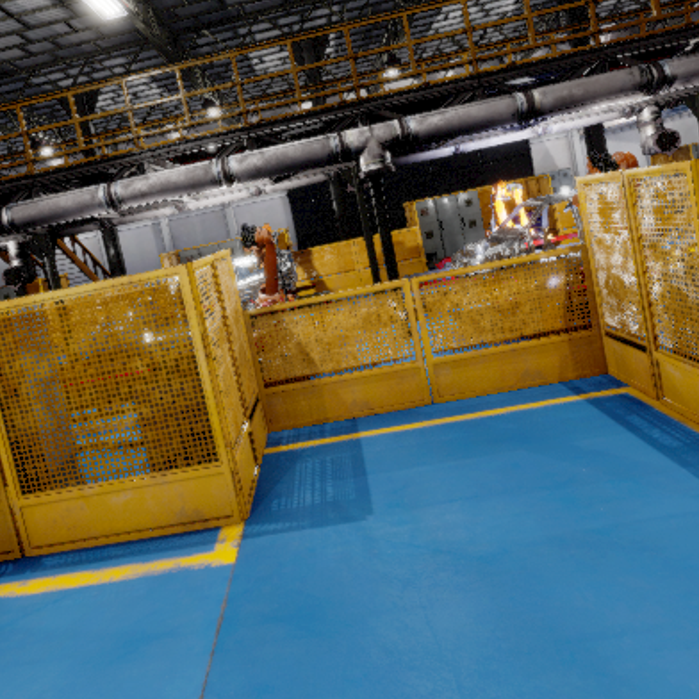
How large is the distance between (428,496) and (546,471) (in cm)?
98

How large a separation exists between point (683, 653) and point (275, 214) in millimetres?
31572

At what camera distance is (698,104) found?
13.6m

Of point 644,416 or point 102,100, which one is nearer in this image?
point 644,416

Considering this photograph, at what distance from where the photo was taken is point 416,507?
486 centimetres

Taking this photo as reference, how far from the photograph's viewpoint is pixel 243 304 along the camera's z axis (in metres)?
11.7

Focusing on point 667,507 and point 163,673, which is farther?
point 667,507

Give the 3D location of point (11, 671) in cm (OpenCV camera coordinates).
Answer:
(-216, 201, 368)

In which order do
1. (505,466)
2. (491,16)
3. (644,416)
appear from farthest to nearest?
1. (491,16)
2. (644,416)
3. (505,466)

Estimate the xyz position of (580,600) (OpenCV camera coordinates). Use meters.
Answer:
(1.26, 1.36, 3.65)

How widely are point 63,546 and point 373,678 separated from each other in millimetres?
3126

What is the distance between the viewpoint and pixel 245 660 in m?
3.52

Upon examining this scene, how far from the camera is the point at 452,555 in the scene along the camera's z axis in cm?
420

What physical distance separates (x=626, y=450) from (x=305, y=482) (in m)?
2.75

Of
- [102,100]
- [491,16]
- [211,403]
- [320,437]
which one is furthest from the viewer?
[491,16]

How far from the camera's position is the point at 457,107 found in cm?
908

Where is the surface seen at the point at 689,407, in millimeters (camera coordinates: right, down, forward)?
(2946, 445, 5616)

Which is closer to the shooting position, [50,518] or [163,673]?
[163,673]

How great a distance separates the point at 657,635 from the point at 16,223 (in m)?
9.88

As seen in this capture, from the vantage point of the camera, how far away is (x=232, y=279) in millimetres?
6465

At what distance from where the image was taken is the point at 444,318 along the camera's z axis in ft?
22.3

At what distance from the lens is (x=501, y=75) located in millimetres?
9438

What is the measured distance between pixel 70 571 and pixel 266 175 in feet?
21.6
